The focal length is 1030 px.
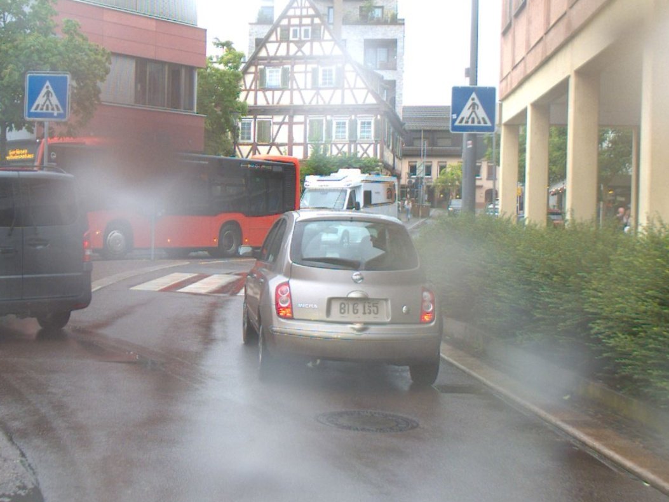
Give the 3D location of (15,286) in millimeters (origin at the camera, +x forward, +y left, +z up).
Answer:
(10883, 3444, -376)

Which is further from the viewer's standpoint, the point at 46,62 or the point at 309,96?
the point at 309,96

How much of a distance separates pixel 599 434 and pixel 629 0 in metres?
5.28

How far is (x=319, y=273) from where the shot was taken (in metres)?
8.86

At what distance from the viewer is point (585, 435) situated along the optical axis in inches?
287

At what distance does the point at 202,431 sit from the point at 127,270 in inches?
592

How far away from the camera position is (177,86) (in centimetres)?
4010

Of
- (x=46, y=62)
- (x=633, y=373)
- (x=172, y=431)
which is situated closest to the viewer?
(x=172, y=431)

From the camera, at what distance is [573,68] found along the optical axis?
13949 mm

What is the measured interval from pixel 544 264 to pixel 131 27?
1067 inches

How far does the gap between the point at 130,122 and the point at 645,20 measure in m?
25.5

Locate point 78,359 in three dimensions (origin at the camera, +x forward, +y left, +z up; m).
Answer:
(10.10, 2.55, -1.04)

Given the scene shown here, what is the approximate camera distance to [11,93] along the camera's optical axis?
741 inches

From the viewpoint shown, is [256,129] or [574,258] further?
[256,129]

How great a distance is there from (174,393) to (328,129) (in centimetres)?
5161

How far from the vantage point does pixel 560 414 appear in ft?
26.6

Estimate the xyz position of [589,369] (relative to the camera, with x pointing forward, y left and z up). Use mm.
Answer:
(9007, -2171, -961)

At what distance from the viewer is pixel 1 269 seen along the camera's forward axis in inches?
425

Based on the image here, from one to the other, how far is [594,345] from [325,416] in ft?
7.52

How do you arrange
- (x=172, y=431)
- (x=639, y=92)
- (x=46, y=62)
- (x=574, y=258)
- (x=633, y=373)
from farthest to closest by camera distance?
(x=46, y=62)
(x=639, y=92)
(x=574, y=258)
(x=633, y=373)
(x=172, y=431)

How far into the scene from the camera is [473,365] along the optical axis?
10.5 meters

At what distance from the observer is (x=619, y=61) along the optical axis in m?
12.8

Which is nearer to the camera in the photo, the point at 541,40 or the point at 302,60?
the point at 541,40
